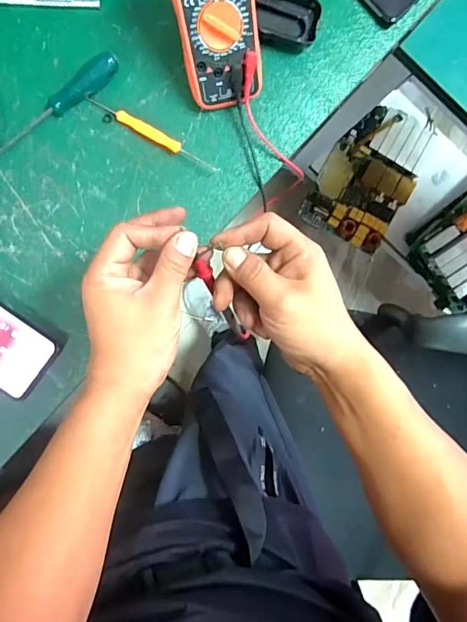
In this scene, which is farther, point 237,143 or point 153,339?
point 237,143

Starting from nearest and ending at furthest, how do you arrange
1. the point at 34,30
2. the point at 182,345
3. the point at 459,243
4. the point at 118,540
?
the point at 118,540 < the point at 34,30 < the point at 459,243 < the point at 182,345

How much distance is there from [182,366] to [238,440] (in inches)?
29.43

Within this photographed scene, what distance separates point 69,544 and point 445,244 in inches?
37.84

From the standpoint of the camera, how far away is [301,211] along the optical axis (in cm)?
108.4

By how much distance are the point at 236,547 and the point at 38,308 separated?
0.316m

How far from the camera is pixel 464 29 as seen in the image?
1.680ft

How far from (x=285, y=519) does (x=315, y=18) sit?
532mm

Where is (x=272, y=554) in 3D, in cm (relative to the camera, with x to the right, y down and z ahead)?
(3.4, 21.4, 40.6)

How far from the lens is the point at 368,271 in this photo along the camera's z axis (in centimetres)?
131.6

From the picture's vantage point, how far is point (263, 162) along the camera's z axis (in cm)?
49.0

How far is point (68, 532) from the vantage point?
274 mm

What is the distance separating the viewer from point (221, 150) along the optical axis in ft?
1.589

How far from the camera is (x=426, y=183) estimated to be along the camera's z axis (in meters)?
1.133

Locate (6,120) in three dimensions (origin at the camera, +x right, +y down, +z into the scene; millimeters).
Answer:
(-252, -212, 468)

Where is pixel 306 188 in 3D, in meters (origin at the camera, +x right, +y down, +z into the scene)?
(0.182, -0.309, 1.073)

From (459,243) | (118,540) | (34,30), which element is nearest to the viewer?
(118,540)

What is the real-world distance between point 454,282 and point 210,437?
72.5cm

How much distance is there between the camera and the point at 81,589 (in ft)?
0.913

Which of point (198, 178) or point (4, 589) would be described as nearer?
point (4, 589)

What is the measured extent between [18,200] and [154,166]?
0.155 m

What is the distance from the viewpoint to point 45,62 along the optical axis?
0.466m
